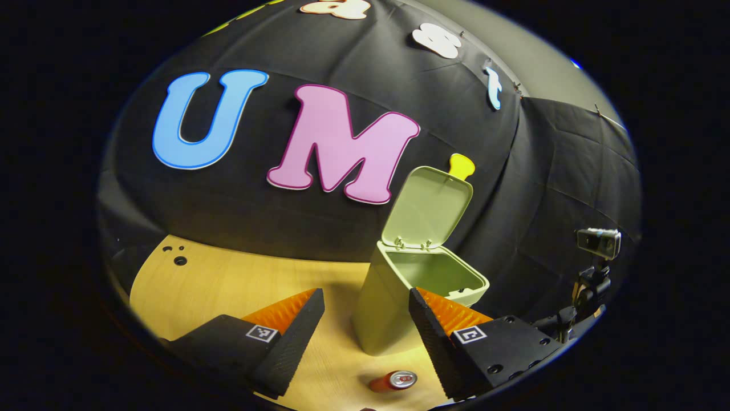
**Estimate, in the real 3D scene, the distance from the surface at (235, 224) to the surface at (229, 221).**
Straight line: 2.1 cm.

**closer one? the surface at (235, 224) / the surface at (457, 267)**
Pretty sure it's the surface at (457, 267).

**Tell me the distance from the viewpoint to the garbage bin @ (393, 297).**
It's roughly 26.3 cm from the lens.

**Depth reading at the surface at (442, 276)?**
About 40.7 cm.

